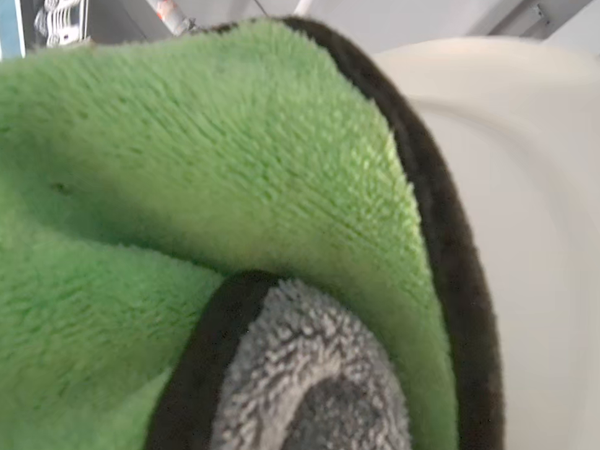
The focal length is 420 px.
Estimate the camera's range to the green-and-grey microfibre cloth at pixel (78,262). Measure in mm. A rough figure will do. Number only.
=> 61
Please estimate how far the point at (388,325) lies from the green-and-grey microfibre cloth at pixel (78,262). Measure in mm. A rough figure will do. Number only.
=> 45
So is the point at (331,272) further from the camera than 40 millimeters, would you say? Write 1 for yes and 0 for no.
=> 1
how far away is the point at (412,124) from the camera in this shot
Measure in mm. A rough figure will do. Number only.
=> 61
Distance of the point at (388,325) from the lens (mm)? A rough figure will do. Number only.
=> 62
